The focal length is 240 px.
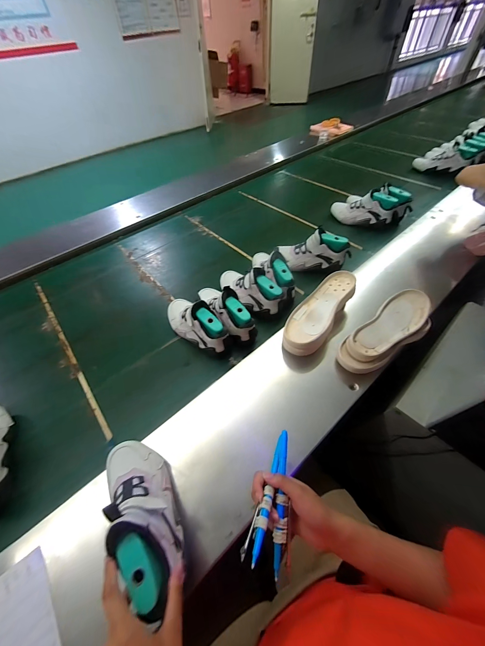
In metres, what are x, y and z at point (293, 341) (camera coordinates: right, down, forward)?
(0.112, 0.042, 0.532)

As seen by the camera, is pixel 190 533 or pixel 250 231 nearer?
pixel 190 533

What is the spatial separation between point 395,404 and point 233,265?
2.013 ft

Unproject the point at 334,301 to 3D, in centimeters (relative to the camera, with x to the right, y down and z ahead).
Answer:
(22.2, -5.2, 58.1)

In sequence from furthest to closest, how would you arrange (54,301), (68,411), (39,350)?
(54,301) → (39,350) → (68,411)

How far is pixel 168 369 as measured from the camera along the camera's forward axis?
1.980ft

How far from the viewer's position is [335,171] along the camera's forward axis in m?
1.159

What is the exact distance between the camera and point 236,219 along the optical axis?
1.036 metres

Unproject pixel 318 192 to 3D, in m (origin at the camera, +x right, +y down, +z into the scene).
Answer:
(0.378, -0.649, 1.187)

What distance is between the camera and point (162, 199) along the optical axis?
1.154m

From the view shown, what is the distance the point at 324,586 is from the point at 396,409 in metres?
0.350

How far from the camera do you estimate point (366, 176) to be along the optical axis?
3.649 feet

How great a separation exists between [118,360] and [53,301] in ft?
1.166

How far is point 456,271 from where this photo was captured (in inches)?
30.67

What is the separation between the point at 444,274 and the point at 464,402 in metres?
0.530

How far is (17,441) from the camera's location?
493mm

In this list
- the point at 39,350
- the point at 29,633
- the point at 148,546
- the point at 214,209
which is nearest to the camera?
the point at 148,546

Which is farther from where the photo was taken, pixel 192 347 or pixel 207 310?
pixel 192 347

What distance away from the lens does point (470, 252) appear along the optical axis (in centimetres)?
73.5

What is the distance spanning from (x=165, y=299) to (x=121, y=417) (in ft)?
1.162

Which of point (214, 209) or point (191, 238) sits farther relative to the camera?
point (214, 209)

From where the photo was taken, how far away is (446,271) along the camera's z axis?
807 mm

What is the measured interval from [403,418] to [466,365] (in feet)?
0.601
